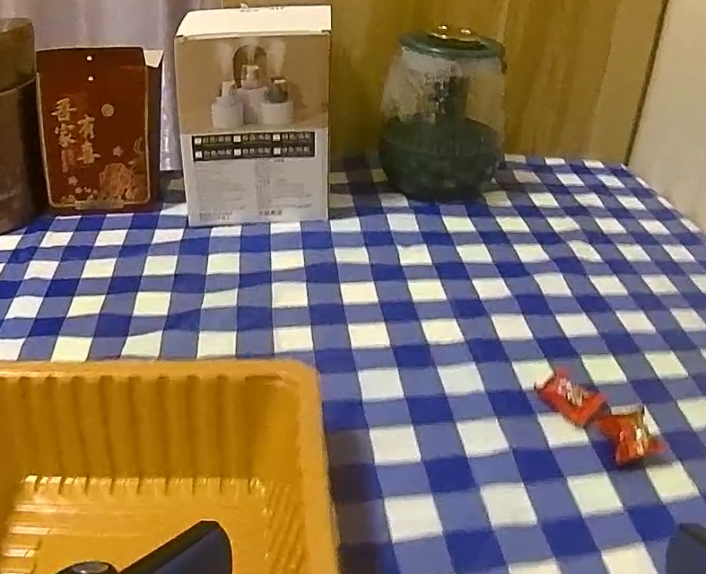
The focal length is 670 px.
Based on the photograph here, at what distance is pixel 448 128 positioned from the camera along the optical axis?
62.4 cm

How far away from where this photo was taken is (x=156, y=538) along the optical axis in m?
0.329

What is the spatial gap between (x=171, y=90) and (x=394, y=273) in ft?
0.949

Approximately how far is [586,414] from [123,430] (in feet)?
0.933

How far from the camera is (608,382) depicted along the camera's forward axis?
448 mm

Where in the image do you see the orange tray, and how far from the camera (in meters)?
[307,479], 0.292 meters

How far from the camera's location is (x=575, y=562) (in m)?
0.317

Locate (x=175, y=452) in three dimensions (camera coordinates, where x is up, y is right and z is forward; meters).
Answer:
(-0.090, -0.102, 0.360)

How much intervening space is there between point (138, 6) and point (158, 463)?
4.299 feet

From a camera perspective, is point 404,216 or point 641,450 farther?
point 404,216

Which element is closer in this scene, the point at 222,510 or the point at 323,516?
the point at 323,516

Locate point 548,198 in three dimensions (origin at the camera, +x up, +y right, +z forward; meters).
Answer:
(0.100, 0.210, 0.703)

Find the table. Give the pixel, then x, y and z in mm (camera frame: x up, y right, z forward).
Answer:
(467, 299), at (-9, 91, 530)

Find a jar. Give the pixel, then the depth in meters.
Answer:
[440, 111], 0.615 meters

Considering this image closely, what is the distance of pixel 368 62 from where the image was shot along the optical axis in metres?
0.700

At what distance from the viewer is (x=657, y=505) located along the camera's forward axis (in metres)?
0.350

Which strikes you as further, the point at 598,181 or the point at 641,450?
the point at 598,181

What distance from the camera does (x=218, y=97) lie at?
1.826 feet

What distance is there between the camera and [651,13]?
0.708 meters

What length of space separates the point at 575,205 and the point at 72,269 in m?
0.507
